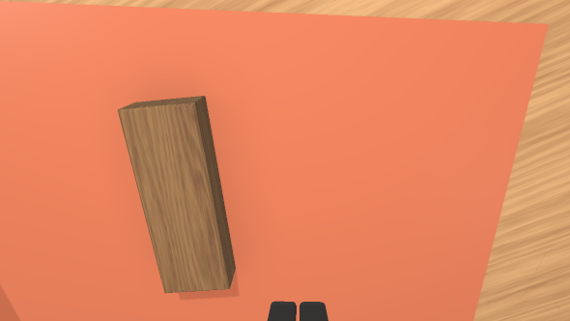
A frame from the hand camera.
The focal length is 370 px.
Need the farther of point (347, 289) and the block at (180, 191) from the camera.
point (347, 289)
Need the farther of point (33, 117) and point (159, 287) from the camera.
point (159, 287)
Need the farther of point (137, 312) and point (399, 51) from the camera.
point (137, 312)
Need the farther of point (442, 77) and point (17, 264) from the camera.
point (17, 264)
